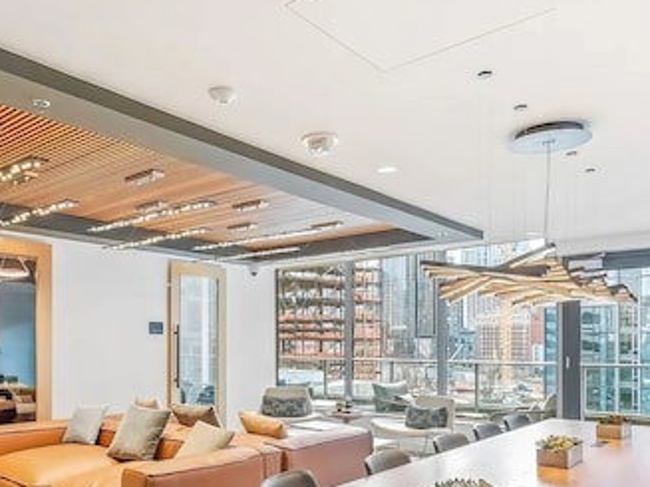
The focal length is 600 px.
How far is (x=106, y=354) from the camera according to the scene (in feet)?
21.0

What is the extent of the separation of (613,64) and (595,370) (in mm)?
5051

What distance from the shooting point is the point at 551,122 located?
335cm

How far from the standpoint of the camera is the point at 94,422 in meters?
4.91

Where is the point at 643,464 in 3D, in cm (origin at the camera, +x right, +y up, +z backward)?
(164, -118, -346)

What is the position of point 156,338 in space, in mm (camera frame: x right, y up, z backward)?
(-2064, -1163, -7064)

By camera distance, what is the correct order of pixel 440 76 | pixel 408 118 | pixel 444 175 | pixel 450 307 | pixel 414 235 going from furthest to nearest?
1. pixel 450 307
2. pixel 414 235
3. pixel 444 175
4. pixel 408 118
5. pixel 440 76

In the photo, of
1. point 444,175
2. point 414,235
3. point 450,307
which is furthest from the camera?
point 450,307

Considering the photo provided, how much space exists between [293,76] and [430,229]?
3465 mm

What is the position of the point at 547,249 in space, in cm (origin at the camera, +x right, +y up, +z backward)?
(115, -5, -351)

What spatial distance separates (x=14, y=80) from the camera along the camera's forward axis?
224 centimetres

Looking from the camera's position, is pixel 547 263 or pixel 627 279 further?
pixel 627 279

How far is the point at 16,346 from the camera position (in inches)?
220

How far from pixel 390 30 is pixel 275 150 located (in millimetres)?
1383

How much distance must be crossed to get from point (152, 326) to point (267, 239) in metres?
1.78

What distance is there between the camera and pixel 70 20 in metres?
2.06

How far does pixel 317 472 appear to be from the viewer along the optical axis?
4.43 m

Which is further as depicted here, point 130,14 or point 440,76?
point 440,76

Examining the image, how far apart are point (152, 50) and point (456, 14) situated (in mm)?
1085

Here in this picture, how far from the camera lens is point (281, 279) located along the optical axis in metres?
9.05

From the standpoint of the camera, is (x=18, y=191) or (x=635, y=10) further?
(x=18, y=191)

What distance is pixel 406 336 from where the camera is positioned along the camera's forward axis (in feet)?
26.8

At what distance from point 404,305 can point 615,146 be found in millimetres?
4625
